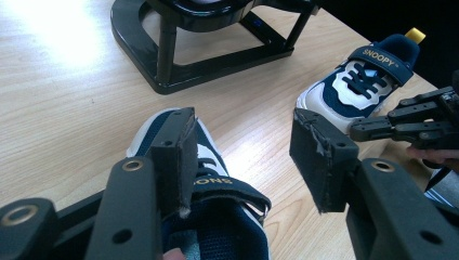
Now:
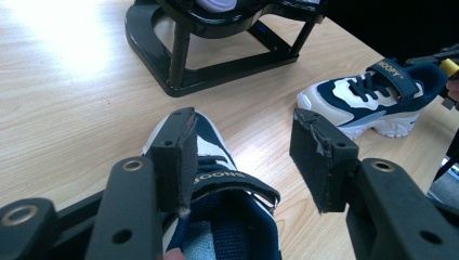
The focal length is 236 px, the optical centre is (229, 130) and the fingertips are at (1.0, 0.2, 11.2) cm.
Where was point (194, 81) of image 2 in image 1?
[183, 78]
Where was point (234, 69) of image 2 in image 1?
[226, 64]
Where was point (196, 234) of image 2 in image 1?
[182, 244]
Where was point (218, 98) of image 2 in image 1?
[209, 94]
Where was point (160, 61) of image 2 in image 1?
[149, 56]
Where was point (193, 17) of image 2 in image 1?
[179, 10]
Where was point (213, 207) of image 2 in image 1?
[201, 214]
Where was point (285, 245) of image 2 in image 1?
[279, 249]
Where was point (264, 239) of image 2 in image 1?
[253, 251]
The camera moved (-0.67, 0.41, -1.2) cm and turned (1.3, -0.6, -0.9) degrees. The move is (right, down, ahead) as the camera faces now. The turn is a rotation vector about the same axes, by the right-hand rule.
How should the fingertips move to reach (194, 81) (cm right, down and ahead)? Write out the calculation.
Match in image 1: (183, 78)
Lens distortion: small
Without the rotation = (183, 78) rotated by (-1.3, 0.6, 0.9) degrees = (187, 83)
Disparity in x = 187 − 194 = -7 px, too small to triangulate
Depth by eye ≈ 30.1 cm
Right of the camera = (x − centre x) × depth ÷ focal length = (194 − 229) × 30.1 ÷ 236 = -4.5 cm
Down from the camera = (y − centre y) × depth ÷ focal length = (81 − 130) × 30.1 ÷ 236 = -6.2 cm
Offset = (right, down, depth) − fingertips = (-4.5, -6.2, 30.1) − (1.0, 0.2, 11.2) = (-5.5, -6.4, 18.9) cm
Between the fingers? no
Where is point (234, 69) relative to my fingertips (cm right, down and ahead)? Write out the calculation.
Match in image 1: (226, 64)
Lens distortion: small
Without the rotation = (226, 64) rotated by (-1.3, 0.6, 0.9) degrees = (229, 70)
Disparity in x = 229 − 234 = -5 px, too small to triangulate
Depth by eye ≈ 34.4 cm
Right of the camera = (x − centre x) × depth ÷ focal length = (234 − 229) × 34.4 ÷ 236 = 0.7 cm
Down from the camera = (y − centre y) × depth ÷ focal length = (69 − 130) × 34.4 ÷ 236 = -8.9 cm
Offset = (right, down, depth) − fingertips = (0.7, -8.9, 34.4) − (1.0, 0.2, 11.2) = (-0.3, -9.1, 23.2) cm
Between the fingers? no
